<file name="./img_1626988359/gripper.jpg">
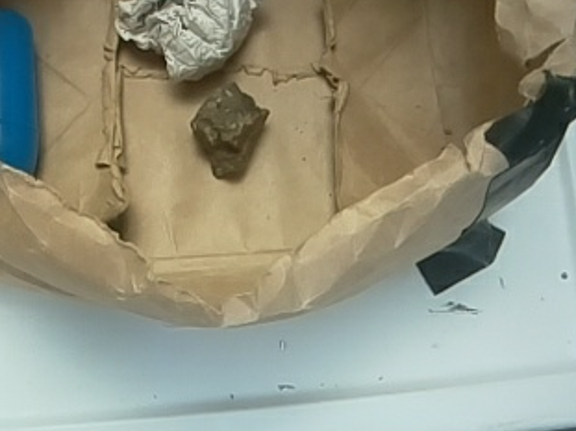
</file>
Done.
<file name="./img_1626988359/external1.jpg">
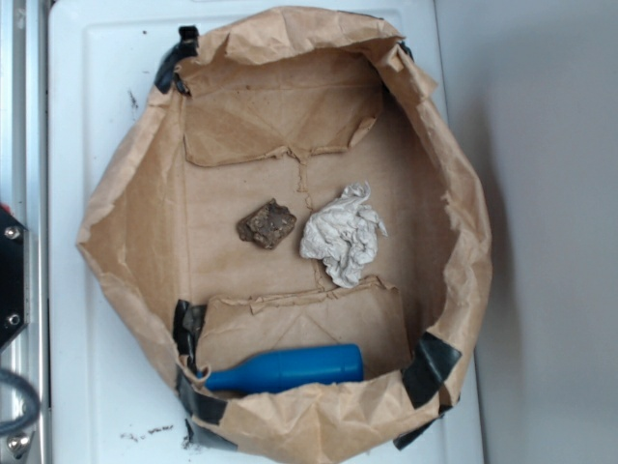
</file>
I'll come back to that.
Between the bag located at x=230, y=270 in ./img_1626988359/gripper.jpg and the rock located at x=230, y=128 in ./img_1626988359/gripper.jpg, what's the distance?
6.4 cm
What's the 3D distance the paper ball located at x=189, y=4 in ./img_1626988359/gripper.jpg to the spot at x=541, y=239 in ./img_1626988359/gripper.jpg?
20.0 cm
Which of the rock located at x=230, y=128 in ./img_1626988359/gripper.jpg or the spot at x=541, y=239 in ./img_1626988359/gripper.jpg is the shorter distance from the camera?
the rock located at x=230, y=128 in ./img_1626988359/gripper.jpg
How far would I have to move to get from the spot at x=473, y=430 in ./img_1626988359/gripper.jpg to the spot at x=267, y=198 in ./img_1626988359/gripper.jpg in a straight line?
14.6 cm
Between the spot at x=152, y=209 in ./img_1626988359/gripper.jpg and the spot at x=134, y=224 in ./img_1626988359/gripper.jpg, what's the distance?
1.1 cm
